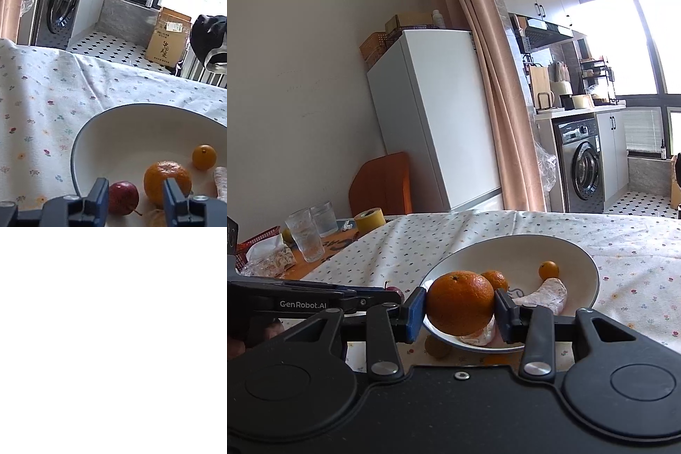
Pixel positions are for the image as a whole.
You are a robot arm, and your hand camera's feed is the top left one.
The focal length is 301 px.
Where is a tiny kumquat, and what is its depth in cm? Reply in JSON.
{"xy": [205, 156], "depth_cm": 29.1}
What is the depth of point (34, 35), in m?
1.570
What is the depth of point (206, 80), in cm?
127.5
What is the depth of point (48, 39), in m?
1.762
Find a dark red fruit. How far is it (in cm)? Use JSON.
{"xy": [124, 198], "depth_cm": 21.2}
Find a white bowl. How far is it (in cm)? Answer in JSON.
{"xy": [101, 127], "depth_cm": 26.2}
